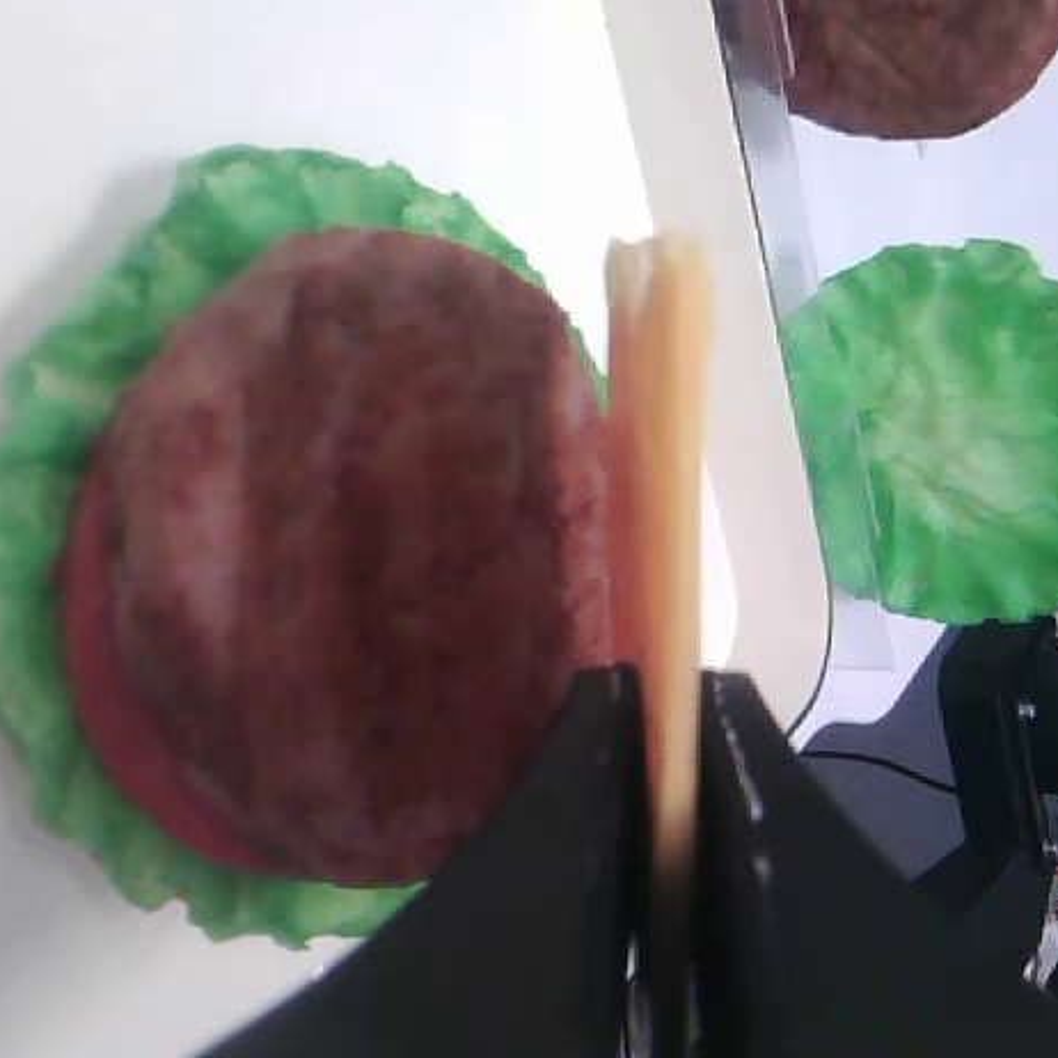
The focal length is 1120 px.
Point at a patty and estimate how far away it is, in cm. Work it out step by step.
Location: (349, 475)
Endpoints: (336, 232), (349, 885)
Size in pixels = sqrt((349 - 336)**2 + (885 - 232)**2) = 653 px
Physical size ~ 8.3 cm
Depth = focal length * physical size / size in pixels = 1120 * 8.3 / 653 = 14.2 cm
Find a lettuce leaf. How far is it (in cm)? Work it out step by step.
Location: (1011, 404)
Endpoints: (954, 249), (1030, 617)
Size in pixels = sqrt((1030 - 954)**2 + (617 - 249)**2) = 376 px
Physical size ~ 11.2 cm
Depth = focal length * physical size / size in pixels = 1120 * 11.2 / 376 = 33.4 cm
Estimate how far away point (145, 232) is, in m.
0.143
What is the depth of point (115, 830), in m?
0.137
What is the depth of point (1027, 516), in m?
0.323
